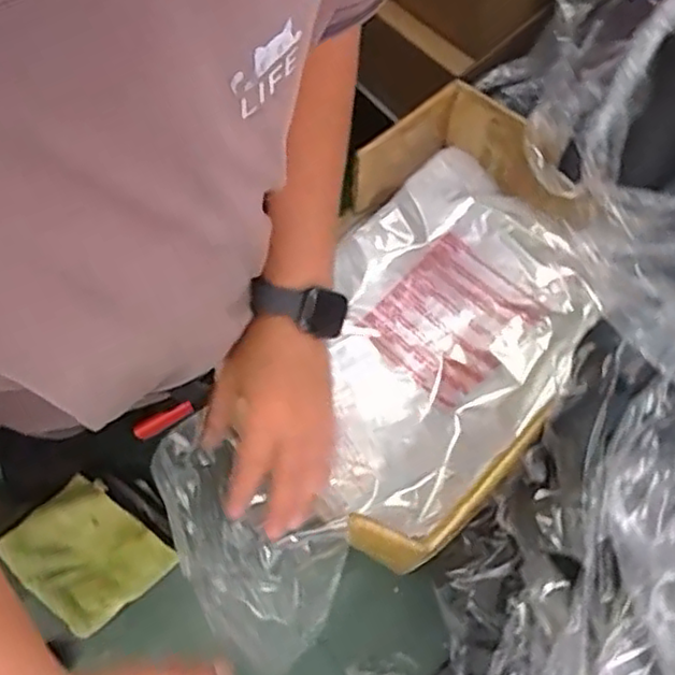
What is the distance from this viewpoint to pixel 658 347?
1.665 feet

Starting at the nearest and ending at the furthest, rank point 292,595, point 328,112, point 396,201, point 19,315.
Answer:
point 19,315 < point 328,112 < point 292,595 < point 396,201

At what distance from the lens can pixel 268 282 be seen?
559mm

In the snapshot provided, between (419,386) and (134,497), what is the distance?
0.34 meters

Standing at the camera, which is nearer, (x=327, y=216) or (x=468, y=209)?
(x=327, y=216)

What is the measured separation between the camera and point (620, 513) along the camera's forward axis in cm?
47.5

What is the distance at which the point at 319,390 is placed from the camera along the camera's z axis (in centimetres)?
57.3

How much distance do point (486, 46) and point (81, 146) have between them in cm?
101.8

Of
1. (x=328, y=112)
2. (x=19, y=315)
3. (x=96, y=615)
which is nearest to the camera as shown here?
(x=19, y=315)

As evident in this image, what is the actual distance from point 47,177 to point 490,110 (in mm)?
576

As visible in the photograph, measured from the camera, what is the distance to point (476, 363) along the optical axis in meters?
0.79

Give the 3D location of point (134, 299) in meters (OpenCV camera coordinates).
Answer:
(-0.108, -0.020, 0.379)

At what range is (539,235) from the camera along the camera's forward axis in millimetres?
829

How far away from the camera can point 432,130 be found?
77.8 centimetres

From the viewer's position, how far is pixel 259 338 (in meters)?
0.56

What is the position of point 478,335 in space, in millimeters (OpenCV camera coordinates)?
(160, -2, 804)

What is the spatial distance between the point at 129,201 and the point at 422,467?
0.51 metres

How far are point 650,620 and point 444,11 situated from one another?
946 mm

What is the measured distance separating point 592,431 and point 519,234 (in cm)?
34.2

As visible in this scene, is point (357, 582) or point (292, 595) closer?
point (292, 595)

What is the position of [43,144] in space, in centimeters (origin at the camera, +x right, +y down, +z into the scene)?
(-10.6, -7.0, 25.7)

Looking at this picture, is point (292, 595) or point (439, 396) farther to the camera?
point (439, 396)

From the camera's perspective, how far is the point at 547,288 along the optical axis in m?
0.81
